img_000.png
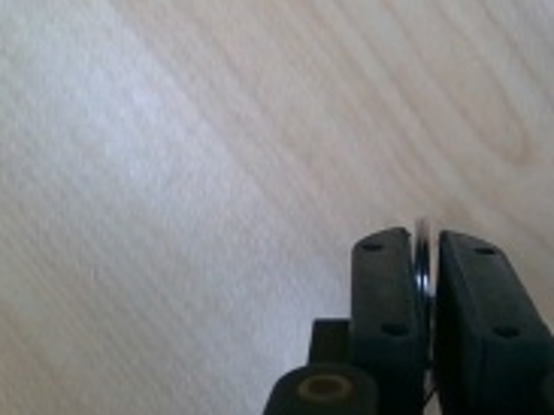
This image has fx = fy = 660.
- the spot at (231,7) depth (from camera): 0.135 meters
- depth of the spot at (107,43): 0.142 meters
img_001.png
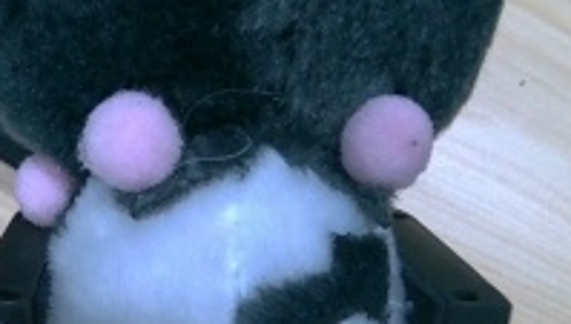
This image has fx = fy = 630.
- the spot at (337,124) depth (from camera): 0.074 meters
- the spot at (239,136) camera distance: 0.070 meters
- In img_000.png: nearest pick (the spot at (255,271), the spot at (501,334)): the spot at (501,334)
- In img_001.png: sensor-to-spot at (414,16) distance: 0.073 meters
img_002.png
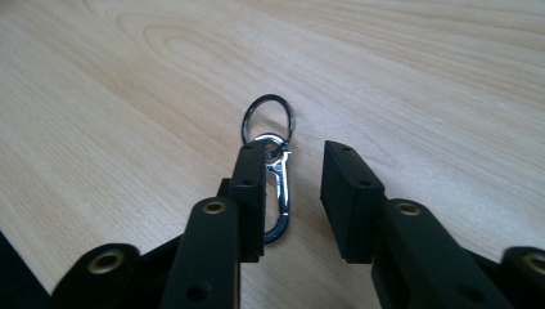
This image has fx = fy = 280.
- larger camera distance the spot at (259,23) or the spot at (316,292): the spot at (259,23)
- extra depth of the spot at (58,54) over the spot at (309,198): 0.071 meters
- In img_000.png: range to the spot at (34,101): 0.146 meters
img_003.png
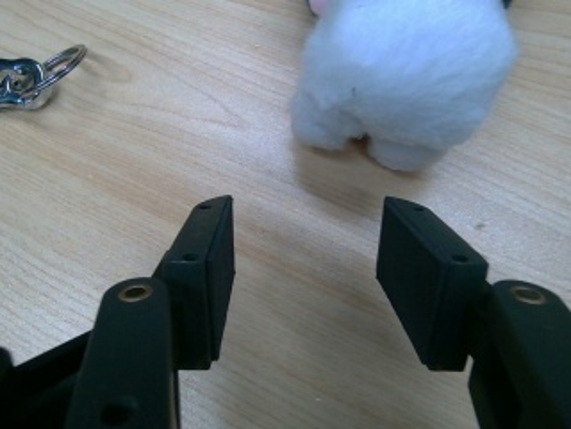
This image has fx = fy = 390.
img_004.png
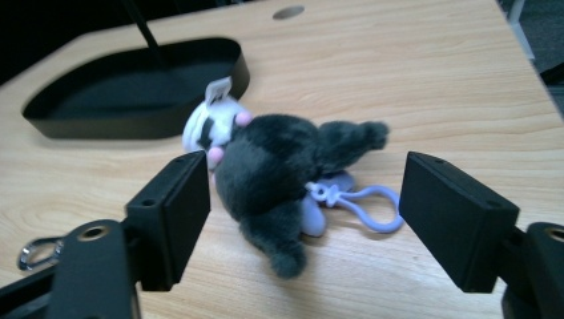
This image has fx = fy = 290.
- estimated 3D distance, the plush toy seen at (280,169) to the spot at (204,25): 0.433 meters
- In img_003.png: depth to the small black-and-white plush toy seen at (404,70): 0.087 meters
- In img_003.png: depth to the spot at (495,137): 0.131 meters
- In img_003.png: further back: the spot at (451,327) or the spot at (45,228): the spot at (45,228)
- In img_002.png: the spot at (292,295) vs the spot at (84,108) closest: the spot at (292,295)
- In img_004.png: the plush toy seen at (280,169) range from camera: 0.145 meters
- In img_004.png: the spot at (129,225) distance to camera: 0.068 meters
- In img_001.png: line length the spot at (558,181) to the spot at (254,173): 0.285 meters
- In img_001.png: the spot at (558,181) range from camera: 0.322 meters
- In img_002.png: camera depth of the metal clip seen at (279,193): 0.120 meters
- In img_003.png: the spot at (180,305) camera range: 0.072 meters
